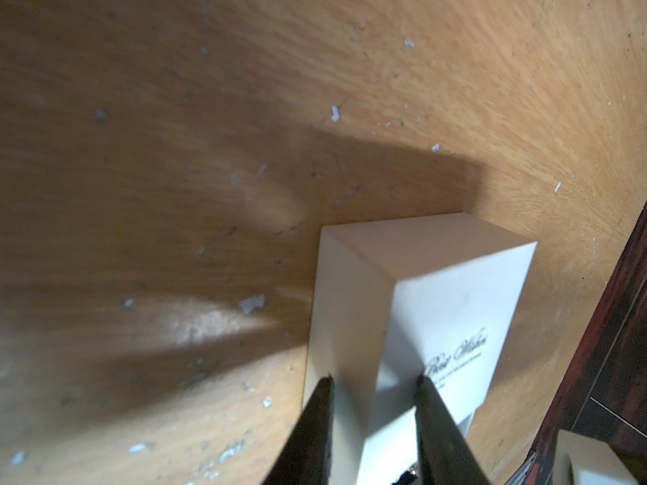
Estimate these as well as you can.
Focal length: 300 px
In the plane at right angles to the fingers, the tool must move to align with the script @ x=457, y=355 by 0.031 m to the right and 0.006 m up.
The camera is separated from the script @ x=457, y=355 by 0.099 m.
